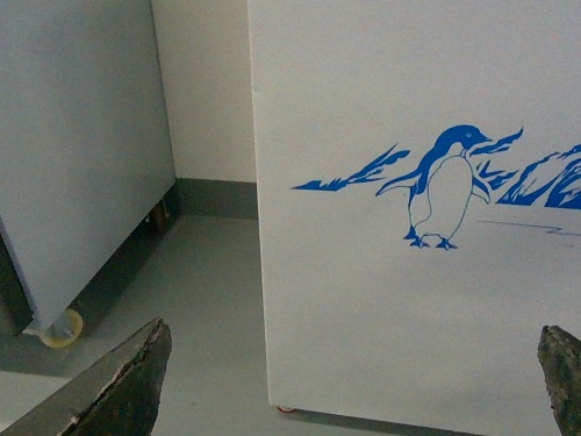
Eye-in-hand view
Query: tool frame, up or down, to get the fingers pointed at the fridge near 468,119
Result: Down
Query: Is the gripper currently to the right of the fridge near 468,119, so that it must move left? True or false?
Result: False
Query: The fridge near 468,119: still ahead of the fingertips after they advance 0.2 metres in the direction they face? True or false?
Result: True
